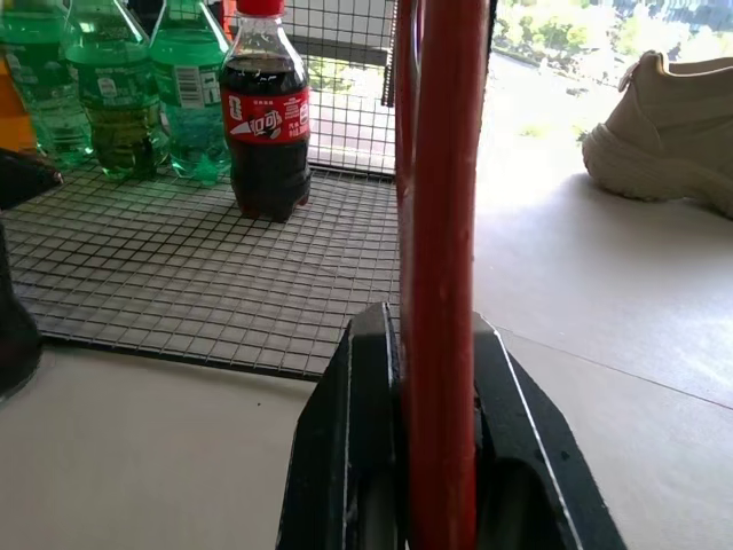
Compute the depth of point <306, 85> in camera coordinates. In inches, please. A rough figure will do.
About 12 in

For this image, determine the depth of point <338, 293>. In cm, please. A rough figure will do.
About 29 cm

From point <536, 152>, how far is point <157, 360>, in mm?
About 471 mm

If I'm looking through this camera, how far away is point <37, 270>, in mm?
About 272 mm

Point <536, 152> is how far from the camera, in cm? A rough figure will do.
About 53 cm

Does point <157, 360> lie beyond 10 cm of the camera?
Yes

